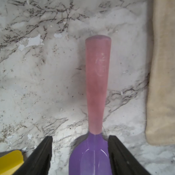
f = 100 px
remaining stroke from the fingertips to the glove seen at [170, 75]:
54mm
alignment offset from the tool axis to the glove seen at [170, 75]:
right 116mm; up 45mm
